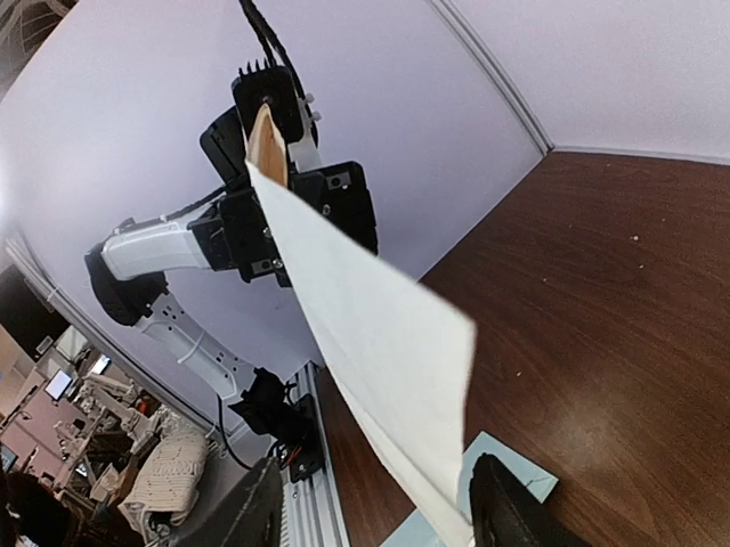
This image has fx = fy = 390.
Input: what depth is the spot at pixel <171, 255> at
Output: Somewhere near 38.4 cm.
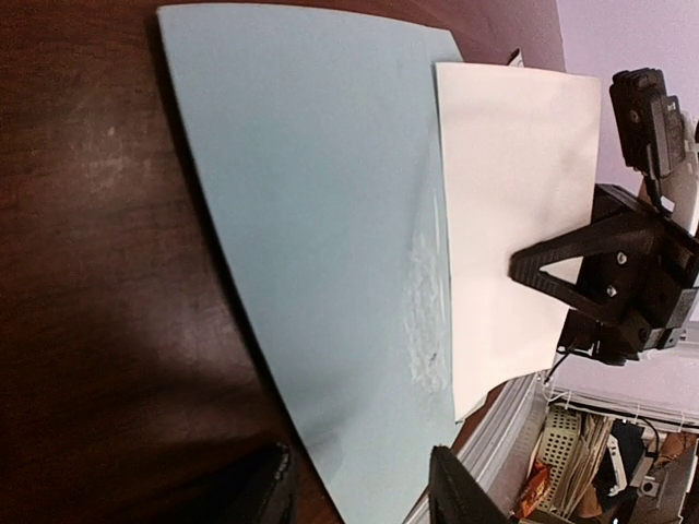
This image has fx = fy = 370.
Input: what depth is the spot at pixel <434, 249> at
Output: Somewhere near 14.7 cm.
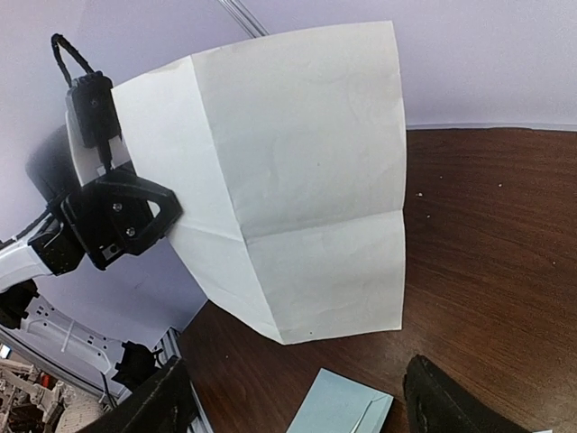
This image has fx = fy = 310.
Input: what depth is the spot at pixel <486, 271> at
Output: Somewhere near 31.9 cm.
